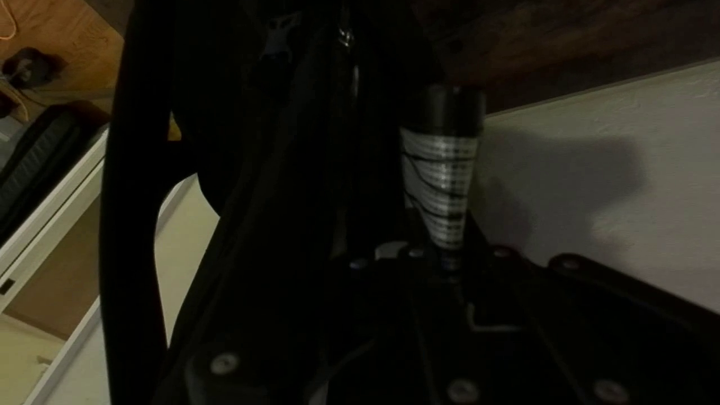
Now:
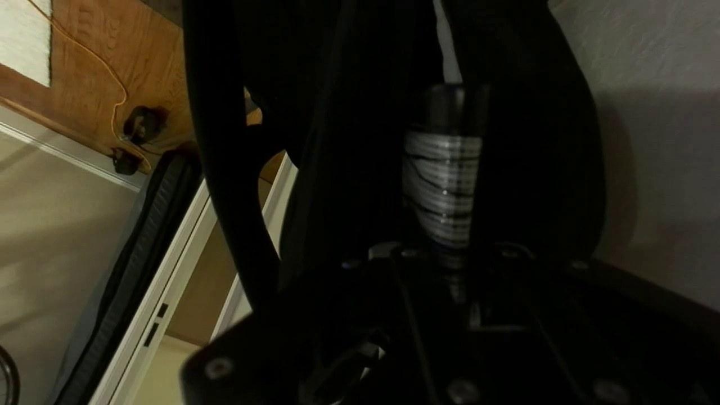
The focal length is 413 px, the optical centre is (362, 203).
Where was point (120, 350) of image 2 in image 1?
out of view
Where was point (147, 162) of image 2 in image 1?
[25, 110]
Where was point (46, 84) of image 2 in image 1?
out of view
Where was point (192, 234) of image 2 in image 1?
[64, 206]
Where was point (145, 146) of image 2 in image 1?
[26, 92]
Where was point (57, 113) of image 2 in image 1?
out of view
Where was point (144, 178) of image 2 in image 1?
[17, 126]
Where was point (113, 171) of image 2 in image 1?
out of view
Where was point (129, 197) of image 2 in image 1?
out of view
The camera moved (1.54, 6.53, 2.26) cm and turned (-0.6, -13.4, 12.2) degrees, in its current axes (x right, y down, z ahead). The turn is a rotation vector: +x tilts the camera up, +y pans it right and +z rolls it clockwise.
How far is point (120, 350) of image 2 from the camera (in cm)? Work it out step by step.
Same point in image 1: out of view, so can't triangulate
Depth: about 171.1 cm
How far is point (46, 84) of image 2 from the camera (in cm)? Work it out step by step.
Same point in image 1: out of view, so can't triangulate
Depth: about 212.0 cm
